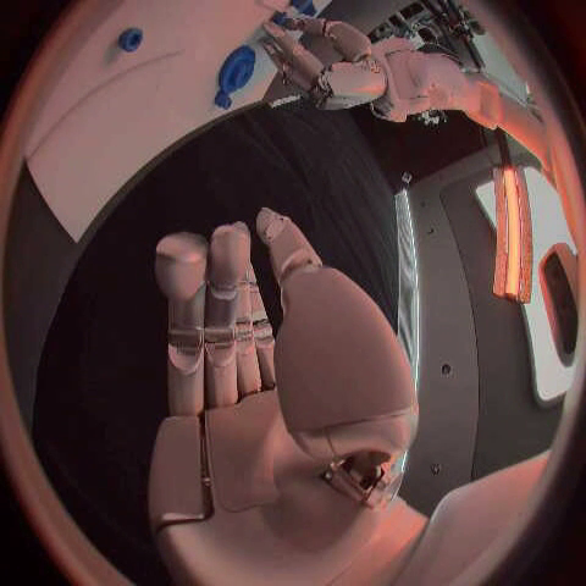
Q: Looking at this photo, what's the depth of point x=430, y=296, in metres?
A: 1.289 metres
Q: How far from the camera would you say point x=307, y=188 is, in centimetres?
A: 94.7 centimetres
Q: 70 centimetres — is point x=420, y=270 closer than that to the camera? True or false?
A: false
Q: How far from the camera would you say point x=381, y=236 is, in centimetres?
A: 148.9 centimetres
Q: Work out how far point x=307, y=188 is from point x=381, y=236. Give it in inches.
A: 39.1 inches
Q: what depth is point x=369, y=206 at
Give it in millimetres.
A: 1422 millimetres
